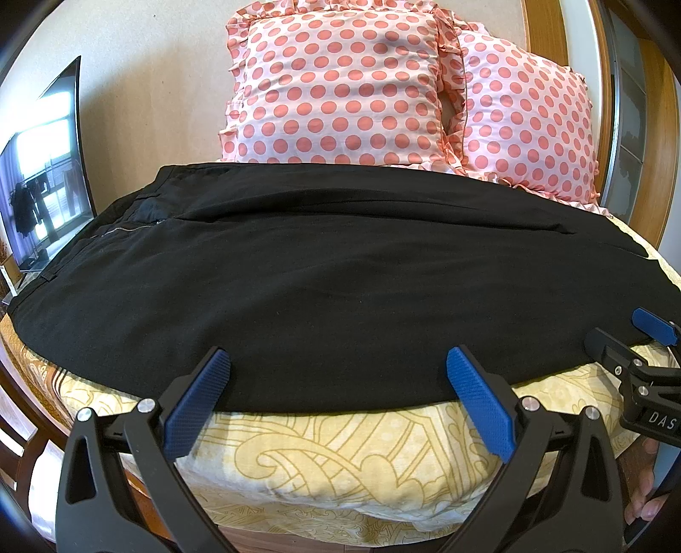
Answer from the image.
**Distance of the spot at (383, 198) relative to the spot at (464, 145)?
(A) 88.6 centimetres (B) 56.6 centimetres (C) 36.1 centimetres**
(C)

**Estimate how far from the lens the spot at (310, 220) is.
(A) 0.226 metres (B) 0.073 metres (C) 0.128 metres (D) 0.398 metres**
(A)

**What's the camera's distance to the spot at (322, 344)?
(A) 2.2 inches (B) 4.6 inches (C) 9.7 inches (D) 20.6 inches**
(B)

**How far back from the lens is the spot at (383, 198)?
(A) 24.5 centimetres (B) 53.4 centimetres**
(A)

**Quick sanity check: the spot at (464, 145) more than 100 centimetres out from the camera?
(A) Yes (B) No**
(B)

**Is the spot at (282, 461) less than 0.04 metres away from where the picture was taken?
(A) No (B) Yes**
(A)

